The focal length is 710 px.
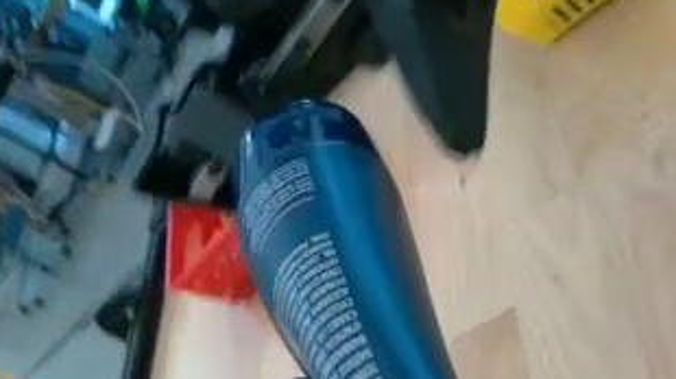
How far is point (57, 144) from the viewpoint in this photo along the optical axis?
14.990ft

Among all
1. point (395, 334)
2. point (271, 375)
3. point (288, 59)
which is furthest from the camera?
point (271, 375)

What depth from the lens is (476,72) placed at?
0.18 metres

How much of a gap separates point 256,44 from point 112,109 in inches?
189.44

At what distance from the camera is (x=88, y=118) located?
469.6cm

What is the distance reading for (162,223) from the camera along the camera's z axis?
2.261 ft

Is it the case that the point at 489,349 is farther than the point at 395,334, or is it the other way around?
the point at 489,349

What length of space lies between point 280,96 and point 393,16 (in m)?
0.07

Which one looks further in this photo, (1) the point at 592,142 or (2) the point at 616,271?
(1) the point at 592,142

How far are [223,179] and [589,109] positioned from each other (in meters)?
0.19

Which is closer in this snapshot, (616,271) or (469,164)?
(616,271)

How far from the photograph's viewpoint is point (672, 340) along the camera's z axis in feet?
0.82

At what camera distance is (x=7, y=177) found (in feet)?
14.39

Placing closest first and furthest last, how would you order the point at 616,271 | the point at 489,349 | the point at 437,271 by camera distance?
the point at 616,271, the point at 489,349, the point at 437,271

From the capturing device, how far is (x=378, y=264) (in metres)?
0.08

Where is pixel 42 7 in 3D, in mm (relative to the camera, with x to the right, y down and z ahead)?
(-1904, -1163, 4580)

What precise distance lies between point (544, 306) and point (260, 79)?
156 millimetres

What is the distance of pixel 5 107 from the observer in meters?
4.41

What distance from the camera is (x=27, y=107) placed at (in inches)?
176.12

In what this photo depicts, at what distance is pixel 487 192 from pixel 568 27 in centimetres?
9.5

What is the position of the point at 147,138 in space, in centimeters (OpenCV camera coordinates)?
(-6.7, -1.8, 24.8)

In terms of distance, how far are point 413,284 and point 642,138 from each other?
258 mm

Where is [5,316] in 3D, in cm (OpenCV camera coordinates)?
(-209.3, 79.8, 426.0)
